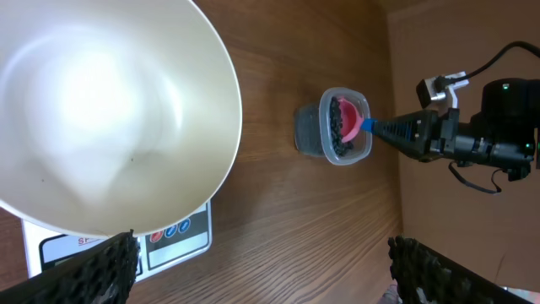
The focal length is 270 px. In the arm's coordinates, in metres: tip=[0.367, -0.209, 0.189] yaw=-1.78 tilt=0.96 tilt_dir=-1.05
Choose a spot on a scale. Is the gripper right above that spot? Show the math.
Scale: pixel (173, 245)
Going straight down, the gripper lands at: (135, 220)
Gap right in the image ~ 0.066 m
Gap up in the image ~ -0.035 m
Image right, in the arm's axes = (cos(yaw), sin(yaw)) = (cos(-1.78), sin(-1.78)) = (-0.208, -0.978)
Image up, in the arm's axes = (-sin(yaw), cos(yaw)) = (0.978, -0.208)
Move = gap right * image right + gap up * image up = 0.066 * (-0.208, -0.978) + (-0.035) * (0.978, -0.208) = (-0.048, -0.057) m
New position = tip + move = (0.367, -0.209) + (-0.048, -0.057) = (0.319, -0.266) m
Length of the move = sqrt((-0.048)**2 + (-0.057)**2) = 0.075 m
Lined up (within 0.02 m)? 0.075 >= 0.02, so no
